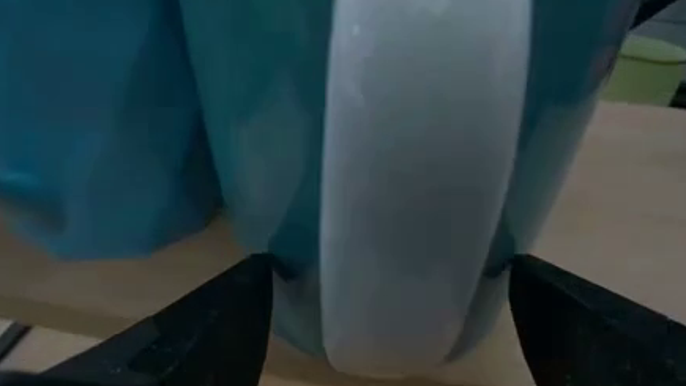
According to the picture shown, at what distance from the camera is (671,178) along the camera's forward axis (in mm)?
206

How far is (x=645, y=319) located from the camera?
7.4 cm

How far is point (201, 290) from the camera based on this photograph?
3.40 inches

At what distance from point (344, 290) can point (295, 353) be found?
5.2cm

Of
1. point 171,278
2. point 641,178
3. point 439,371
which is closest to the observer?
point 439,371

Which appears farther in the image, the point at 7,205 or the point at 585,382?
the point at 7,205

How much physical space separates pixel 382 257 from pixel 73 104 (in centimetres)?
8.8

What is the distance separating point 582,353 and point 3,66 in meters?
0.128

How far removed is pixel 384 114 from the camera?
6.5cm

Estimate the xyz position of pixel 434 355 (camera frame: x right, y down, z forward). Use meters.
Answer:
(0.017, 0.030, 0.094)

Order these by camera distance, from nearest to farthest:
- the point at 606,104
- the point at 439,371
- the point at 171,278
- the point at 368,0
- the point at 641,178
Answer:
1. the point at 368,0
2. the point at 439,371
3. the point at 171,278
4. the point at 641,178
5. the point at 606,104

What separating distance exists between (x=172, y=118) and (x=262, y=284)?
0.202 ft

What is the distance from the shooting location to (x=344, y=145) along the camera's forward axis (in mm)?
69

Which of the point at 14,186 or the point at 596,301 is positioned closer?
the point at 596,301

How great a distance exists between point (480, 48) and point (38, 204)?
0.120 meters

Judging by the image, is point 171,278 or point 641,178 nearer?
point 171,278

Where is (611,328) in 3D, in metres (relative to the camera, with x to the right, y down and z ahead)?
(0.038, 0.019, 0.072)

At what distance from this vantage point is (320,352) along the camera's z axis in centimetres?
12.4

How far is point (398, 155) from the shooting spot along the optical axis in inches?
2.66

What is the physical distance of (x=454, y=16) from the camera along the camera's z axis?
61 mm

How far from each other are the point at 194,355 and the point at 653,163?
0.717 ft

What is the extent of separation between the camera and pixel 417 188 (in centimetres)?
7.0

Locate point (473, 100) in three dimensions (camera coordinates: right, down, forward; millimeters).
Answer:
(17, -12, 65)
